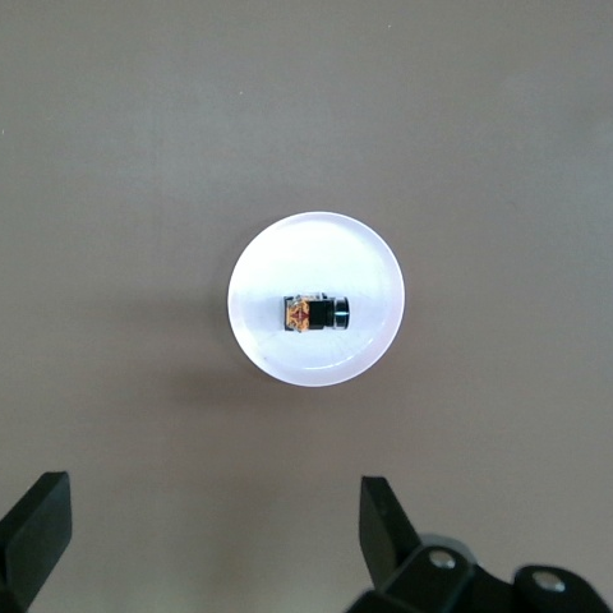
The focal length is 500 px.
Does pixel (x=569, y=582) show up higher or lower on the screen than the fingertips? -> lower
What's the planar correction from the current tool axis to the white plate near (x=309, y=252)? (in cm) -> right by 7.5cm, up by 7.7cm
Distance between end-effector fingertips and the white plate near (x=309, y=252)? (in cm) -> 38.3cm
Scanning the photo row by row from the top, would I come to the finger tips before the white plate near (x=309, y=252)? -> no
